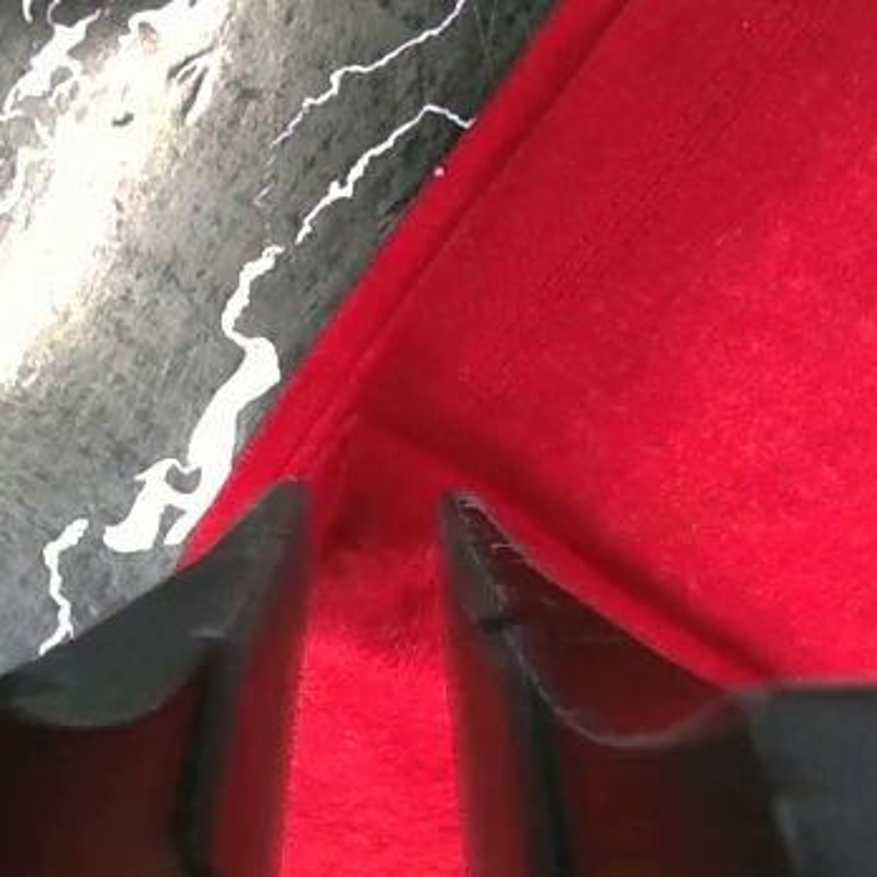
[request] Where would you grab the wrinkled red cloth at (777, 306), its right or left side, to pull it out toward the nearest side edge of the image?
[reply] right
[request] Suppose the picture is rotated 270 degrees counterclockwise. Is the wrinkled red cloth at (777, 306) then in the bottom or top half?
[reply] bottom
